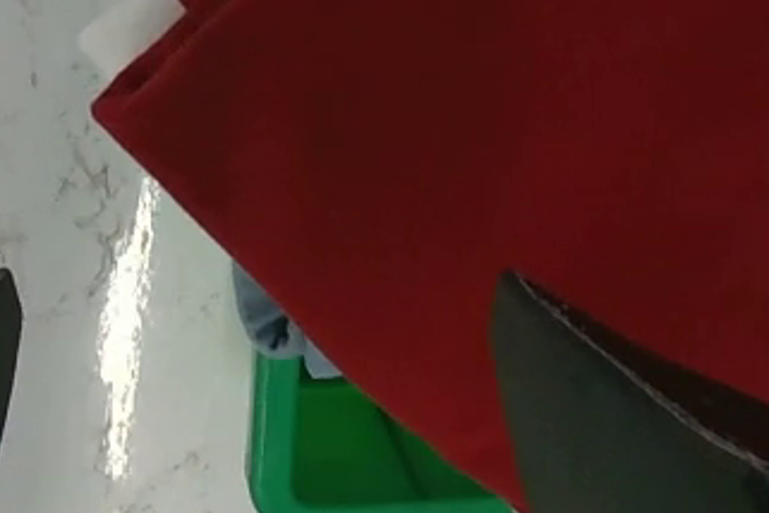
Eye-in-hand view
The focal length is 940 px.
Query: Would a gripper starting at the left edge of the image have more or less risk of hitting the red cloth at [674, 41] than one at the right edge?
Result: Less
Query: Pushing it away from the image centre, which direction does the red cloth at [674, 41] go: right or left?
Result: Right
